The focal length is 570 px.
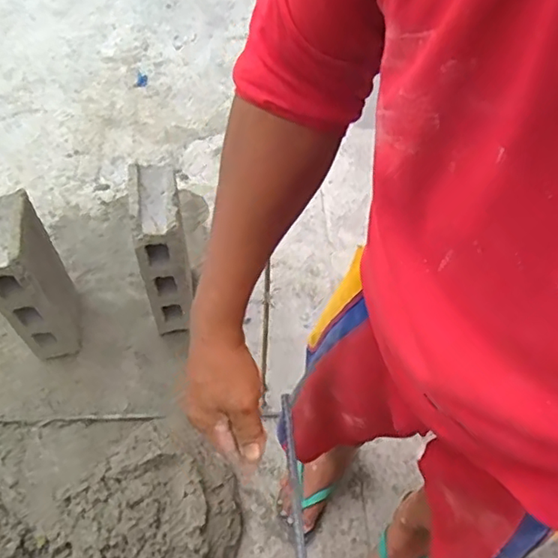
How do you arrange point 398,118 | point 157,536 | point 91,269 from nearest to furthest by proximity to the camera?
1. point 398,118
2. point 157,536
3. point 91,269

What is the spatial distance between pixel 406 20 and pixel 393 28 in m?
0.013

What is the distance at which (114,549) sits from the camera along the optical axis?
3.625ft

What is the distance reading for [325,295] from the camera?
1.574 m

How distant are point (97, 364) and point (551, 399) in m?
1.309

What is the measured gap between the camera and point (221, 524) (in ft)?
3.795

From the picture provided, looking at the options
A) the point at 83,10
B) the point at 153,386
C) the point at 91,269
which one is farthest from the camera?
the point at 83,10

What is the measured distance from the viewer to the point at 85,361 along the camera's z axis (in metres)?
1.439

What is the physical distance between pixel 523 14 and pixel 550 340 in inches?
5.45

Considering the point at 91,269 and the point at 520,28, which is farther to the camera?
the point at 91,269

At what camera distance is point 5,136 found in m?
1.924

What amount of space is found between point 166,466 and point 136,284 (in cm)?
52.2

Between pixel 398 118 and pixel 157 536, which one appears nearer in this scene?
pixel 398 118

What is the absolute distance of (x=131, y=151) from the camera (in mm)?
1867

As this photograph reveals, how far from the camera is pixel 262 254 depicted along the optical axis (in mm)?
476

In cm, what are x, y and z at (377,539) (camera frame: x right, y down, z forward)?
(20.8, 54.9, 119.2)

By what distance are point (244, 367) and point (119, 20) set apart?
7.011ft

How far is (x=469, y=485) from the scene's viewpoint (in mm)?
578

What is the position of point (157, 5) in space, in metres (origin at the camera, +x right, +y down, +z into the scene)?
(-0.490, -1.098, 2.271)

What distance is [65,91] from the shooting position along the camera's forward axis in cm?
200.4

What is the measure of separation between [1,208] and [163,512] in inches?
27.80

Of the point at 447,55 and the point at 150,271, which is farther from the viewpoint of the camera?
the point at 150,271

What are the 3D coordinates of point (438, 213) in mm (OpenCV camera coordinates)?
(79, -33, 281)
